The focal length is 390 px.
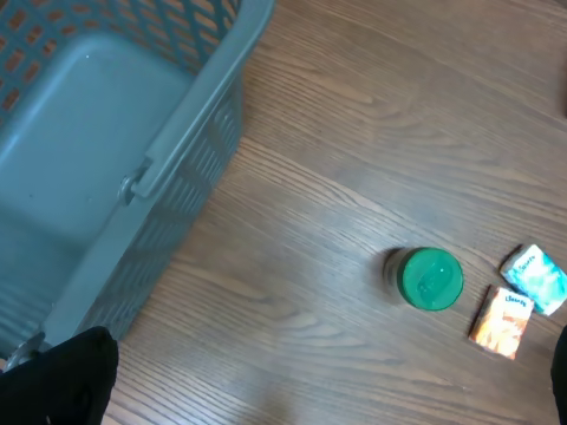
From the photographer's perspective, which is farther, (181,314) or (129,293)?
(181,314)

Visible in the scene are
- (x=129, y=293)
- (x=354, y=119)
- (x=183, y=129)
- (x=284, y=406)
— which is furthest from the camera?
(x=354, y=119)

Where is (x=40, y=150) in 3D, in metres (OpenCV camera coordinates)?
(-0.289, -0.074, 0.489)

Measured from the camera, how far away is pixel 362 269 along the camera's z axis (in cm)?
46.7

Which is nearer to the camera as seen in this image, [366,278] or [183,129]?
[183,129]

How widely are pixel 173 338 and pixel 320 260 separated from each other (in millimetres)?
197

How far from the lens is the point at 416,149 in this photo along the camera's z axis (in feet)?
1.580

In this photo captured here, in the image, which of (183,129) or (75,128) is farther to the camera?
(75,128)

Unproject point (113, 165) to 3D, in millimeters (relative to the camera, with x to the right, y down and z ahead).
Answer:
(-202, -56, 485)

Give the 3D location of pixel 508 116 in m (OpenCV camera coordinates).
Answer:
(0.302, -0.129, 0.484)

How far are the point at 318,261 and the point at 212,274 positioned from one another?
0.422ft

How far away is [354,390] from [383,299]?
11.3cm

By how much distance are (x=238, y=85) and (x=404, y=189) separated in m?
0.252

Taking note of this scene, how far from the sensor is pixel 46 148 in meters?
0.490

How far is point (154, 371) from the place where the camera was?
1.516 feet

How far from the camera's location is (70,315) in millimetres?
219

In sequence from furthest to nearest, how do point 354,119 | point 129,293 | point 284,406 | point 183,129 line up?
point 354,119 → point 284,406 → point 129,293 → point 183,129

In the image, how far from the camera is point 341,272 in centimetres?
46.8

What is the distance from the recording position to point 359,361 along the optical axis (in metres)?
0.456

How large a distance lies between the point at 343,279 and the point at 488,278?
7.34 inches

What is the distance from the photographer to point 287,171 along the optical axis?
0.482 meters

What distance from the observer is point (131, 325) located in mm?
467

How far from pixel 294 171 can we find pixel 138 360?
28.9 cm
